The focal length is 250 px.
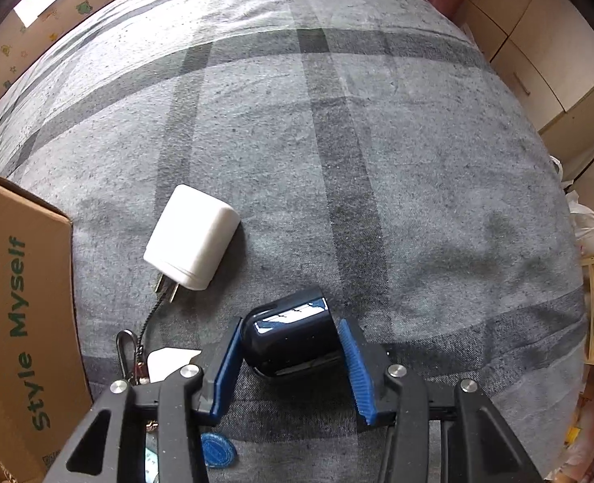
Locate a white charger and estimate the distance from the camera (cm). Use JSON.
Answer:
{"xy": [193, 237], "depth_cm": 12.6}

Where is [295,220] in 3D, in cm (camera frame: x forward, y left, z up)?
(14.5, 0.1, 1.2)

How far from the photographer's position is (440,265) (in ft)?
0.438

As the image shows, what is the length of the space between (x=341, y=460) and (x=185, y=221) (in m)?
0.171

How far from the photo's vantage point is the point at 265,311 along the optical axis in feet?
0.348

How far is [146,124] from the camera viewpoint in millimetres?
172

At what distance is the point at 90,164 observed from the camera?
0.166 m

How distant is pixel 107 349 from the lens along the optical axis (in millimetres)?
130

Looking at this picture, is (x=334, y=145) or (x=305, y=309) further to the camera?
(x=334, y=145)

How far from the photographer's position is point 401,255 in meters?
0.137

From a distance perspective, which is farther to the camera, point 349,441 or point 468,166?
point 468,166

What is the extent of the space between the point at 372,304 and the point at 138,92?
0.281m

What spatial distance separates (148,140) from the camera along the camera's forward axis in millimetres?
167

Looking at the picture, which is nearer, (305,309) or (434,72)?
(305,309)

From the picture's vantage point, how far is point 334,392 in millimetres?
120

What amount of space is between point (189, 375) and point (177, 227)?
0.086 meters

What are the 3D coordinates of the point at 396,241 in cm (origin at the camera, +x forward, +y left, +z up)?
(13.9, -5.8, 0.1)

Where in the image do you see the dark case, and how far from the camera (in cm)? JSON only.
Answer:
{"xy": [289, 338], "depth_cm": 9.6}

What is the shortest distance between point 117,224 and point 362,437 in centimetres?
21.9
